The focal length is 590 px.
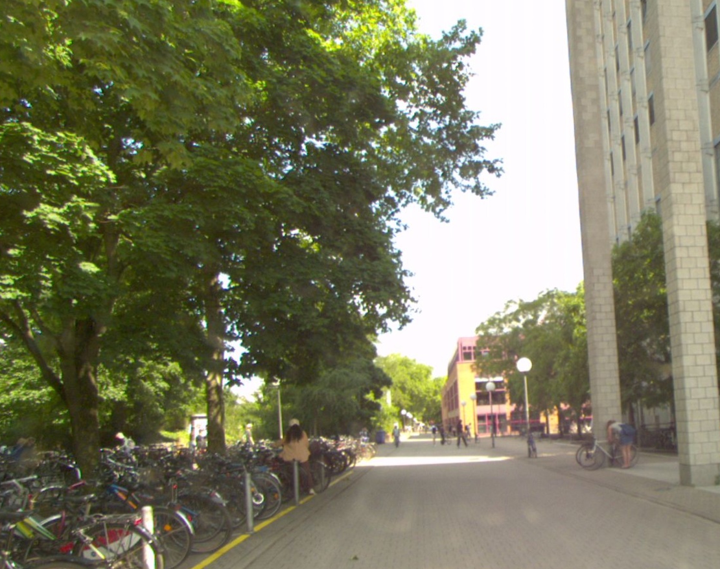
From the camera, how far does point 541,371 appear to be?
3649 centimetres

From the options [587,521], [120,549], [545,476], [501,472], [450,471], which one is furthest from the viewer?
[450,471]

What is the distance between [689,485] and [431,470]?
1141 centimetres

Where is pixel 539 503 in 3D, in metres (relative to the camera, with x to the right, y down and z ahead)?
(3.20, 3.90, 9.82)

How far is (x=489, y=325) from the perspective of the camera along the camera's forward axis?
181ft

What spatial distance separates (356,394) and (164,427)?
51.6ft

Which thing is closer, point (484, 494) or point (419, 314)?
point (484, 494)

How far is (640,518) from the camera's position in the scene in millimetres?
7521

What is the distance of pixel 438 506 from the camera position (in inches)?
419

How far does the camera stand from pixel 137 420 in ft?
112

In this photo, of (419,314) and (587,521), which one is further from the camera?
(419,314)

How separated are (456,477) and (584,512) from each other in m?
7.97

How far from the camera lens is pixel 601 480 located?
12.4 meters

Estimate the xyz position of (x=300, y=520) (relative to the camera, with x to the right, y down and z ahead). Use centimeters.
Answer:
(-96, 391, 993)

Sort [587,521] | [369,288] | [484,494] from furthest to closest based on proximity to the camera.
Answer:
[484,494]
[369,288]
[587,521]

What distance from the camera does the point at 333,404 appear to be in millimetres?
43706

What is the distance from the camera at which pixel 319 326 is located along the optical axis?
1148cm

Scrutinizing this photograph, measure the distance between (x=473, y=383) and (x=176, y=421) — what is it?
3778 cm

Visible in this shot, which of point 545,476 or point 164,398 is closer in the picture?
point 545,476

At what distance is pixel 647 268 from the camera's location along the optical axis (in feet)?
61.9

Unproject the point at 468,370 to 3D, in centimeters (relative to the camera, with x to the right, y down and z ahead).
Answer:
(1337, 1011, 7077)

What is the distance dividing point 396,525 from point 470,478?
7.55m

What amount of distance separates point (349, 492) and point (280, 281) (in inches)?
245
